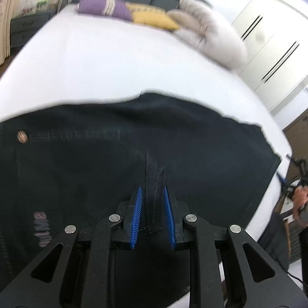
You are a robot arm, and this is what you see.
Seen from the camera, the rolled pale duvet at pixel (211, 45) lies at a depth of 918mm.
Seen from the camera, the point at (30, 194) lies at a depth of 90mm.
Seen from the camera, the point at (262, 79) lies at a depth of 1846mm.
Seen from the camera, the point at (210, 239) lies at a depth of 62mm.
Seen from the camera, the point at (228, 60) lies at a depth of 1010mm.
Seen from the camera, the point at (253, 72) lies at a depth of 1928mm.
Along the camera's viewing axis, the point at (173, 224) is 78mm out.
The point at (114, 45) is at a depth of 402mm.
